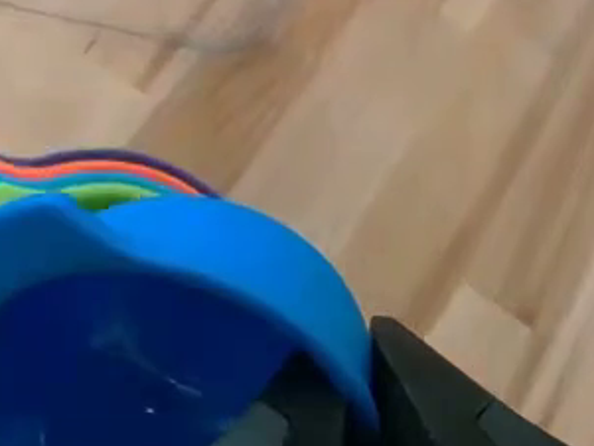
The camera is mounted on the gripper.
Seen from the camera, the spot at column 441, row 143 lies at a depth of 0.248 m.
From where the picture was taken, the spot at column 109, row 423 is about 0.115 m away.
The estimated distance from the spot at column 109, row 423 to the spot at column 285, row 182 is 0.129 m.
